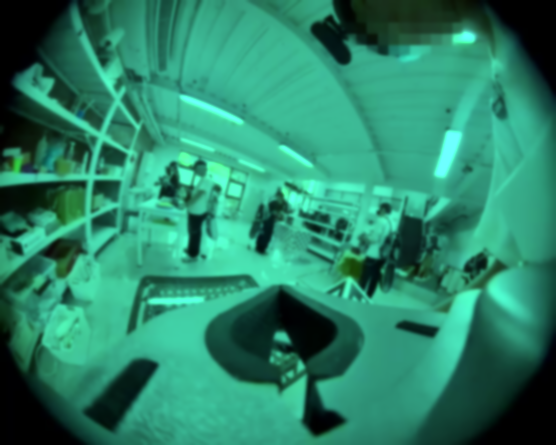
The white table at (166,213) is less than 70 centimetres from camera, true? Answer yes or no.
no
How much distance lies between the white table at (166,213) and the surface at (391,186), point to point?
approximately 480 centimetres
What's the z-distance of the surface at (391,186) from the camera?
approximately 289 centimetres
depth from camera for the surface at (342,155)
approximately 283 centimetres
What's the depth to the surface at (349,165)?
approximately 329 centimetres
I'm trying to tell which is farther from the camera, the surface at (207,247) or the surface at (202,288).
the surface at (207,247)
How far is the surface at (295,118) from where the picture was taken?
approximately 214 centimetres
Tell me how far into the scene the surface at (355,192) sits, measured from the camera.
approximately 461 centimetres
